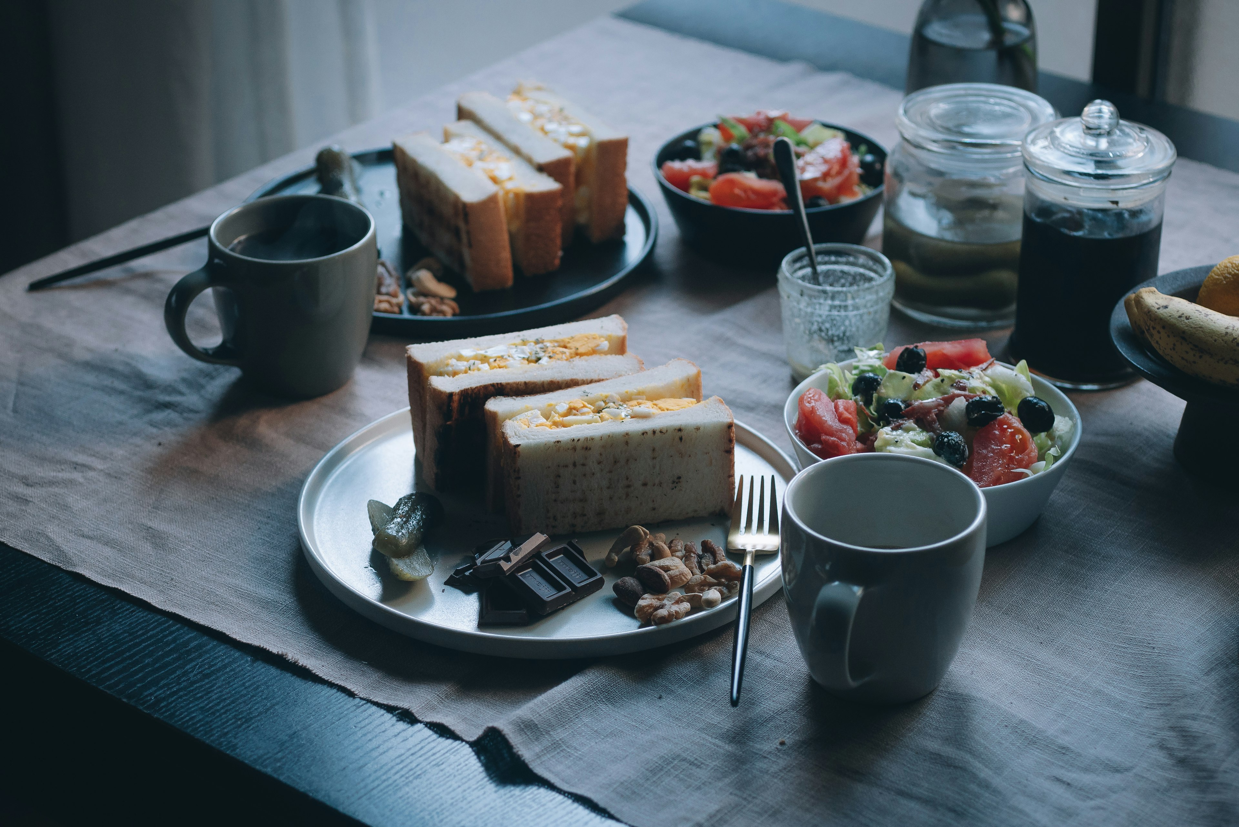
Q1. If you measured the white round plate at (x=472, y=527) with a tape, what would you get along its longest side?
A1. 9 inches

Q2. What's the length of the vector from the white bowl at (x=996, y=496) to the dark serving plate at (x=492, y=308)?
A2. 14 inches

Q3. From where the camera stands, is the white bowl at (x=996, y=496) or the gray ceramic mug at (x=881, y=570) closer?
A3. The gray ceramic mug

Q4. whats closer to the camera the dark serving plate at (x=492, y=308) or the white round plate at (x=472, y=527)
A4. The white round plate

